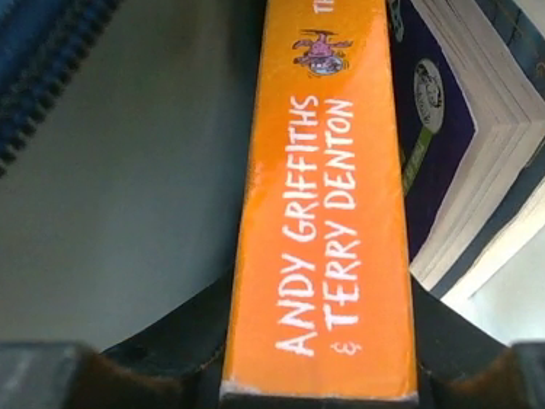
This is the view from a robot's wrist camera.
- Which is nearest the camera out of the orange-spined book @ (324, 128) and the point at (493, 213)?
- the orange-spined book @ (324, 128)
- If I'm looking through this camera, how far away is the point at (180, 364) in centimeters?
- 7.3 centimetres
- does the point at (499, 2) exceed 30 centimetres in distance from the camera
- no
